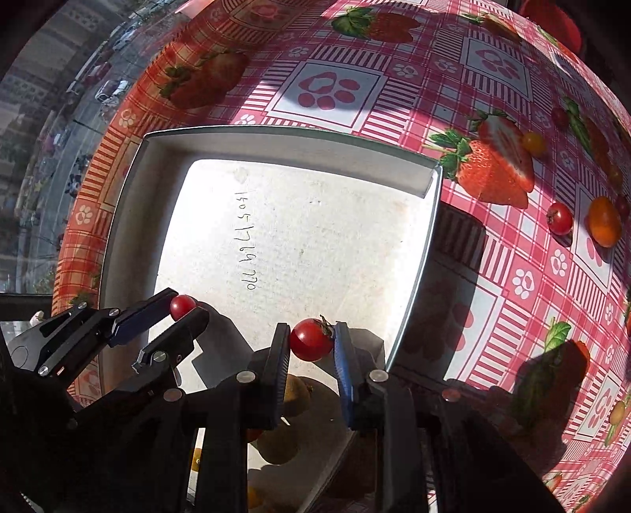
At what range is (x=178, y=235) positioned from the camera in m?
0.159

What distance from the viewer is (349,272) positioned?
130mm

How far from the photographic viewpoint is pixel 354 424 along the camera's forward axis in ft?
0.220

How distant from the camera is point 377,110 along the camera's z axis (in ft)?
0.441

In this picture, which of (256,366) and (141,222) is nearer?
(256,366)

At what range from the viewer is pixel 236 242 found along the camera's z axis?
0.147m

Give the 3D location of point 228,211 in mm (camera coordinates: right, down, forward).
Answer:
(-53, -38, 149)

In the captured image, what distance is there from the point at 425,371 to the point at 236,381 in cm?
10.4

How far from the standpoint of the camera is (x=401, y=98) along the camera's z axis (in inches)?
5.13

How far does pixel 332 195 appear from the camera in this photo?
134mm

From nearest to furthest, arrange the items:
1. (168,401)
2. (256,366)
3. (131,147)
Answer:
1. (168,401)
2. (256,366)
3. (131,147)

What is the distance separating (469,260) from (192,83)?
27.1 centimetres

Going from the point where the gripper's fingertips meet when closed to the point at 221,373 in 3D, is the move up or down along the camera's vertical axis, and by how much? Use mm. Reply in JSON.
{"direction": "down", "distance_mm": 33}

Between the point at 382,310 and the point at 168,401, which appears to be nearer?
the point at 168,401

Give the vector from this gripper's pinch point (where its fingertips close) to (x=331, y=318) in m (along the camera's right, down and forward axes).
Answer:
(0.011, -0.010, 0.002)

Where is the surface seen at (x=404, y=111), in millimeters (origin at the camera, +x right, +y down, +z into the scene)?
(64, -107, 130)

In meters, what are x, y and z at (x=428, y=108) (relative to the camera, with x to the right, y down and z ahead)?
(0.082, -0.111, 0.126)

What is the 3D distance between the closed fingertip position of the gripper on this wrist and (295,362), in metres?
0.021

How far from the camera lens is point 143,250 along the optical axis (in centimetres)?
16.9

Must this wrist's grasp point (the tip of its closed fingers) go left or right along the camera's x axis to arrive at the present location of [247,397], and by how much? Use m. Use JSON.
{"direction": "left", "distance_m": 0.022}

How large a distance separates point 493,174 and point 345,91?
0.117 metres

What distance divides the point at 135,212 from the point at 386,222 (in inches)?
7.38

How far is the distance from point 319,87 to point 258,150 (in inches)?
2.95

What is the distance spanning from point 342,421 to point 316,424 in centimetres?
1.7

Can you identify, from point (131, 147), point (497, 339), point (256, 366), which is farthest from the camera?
point (131, 147)

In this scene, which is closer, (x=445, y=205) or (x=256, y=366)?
(x=256, y=366)

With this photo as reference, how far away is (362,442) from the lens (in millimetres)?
125
